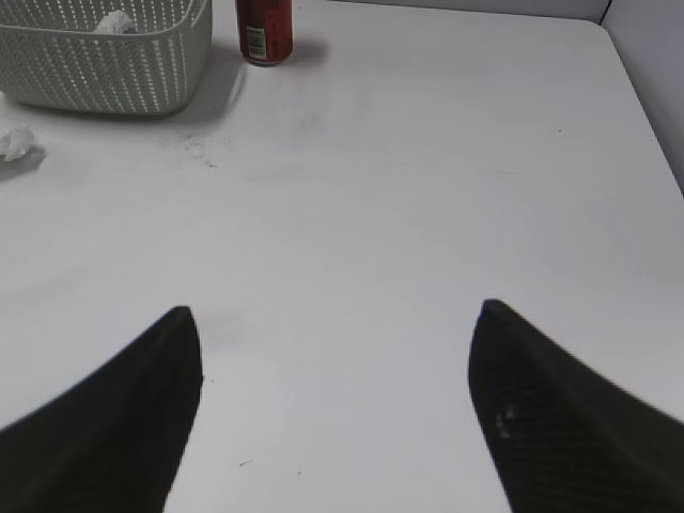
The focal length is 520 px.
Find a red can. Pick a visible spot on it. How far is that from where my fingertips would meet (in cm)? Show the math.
Where the fingertips would meet: at (339, 347), depth ≈ 12.1 cm
Red can: at (263, 27), depth ≈ 51.2 cm
Ahead = object depth - fingertip depth = 51.2 - 12.1 = 39.1 cm
Right of the fingertips ≈ -7.7 cm
Down from the fingertips ≈ -22.9 cm
Total distance = √(ahead² + right² + down²) = √(39.1² + (-7.7)² + (-22.9)²) = 46.0 cm
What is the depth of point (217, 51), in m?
0.56
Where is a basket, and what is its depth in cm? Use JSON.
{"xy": [107, 64], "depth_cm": 42.7}
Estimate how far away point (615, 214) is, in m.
0.43
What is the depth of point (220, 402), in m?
0.32
